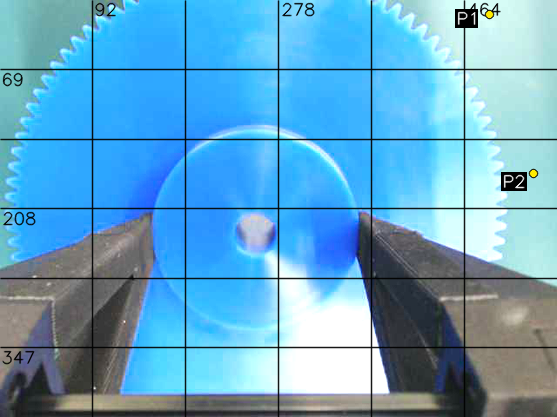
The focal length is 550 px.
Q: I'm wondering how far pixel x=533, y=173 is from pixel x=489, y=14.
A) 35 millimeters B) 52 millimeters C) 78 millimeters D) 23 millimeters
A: C) 78 millimeters
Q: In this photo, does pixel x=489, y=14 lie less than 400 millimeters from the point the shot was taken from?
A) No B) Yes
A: B) Yes
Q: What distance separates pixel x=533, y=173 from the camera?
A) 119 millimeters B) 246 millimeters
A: B) 246 millimeters
